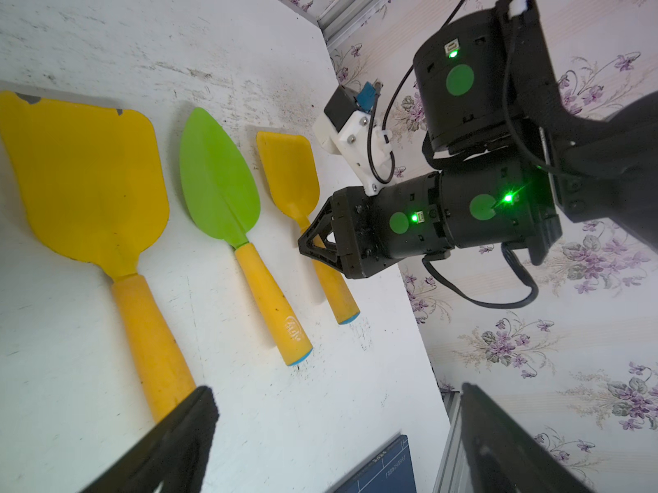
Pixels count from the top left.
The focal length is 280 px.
Query: does pixel (148,102) exceed 12 centimeters in distance from the camera
Result: Yes.
Query: Tell me the distance from the camera to pixel (615,153).
Result: 12.4 centimeters.
Query: How far do you reckon pixel (224,237) is from pixel (615,153)?
Result: 25.8 centimeters.
Query: Is the gap between the camera and pixel (454,425) smaller than 100 centimeters?
Result: Yes.
Query: What's the camera's distance to pixel (224,237)?
Result: 24.2 centimeters.
Query: Guess how far pixel (121,183) is from the lens.
Result: 18.3 centimeters.
Query: Give me the direct distance from pixel (148,102) to pixel (179,31).
Result: 9.0 centimeters.
